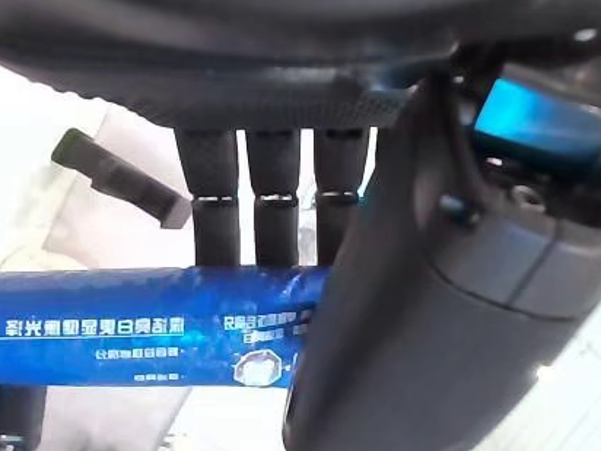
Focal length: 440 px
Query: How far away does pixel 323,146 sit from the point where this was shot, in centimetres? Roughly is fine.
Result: 13 cm
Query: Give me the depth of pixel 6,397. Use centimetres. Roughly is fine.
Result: 18 cm
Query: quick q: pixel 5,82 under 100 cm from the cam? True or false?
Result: true
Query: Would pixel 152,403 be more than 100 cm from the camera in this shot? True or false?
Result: false
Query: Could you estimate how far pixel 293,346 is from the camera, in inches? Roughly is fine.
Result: 5 in
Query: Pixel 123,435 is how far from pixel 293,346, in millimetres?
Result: 736 mm
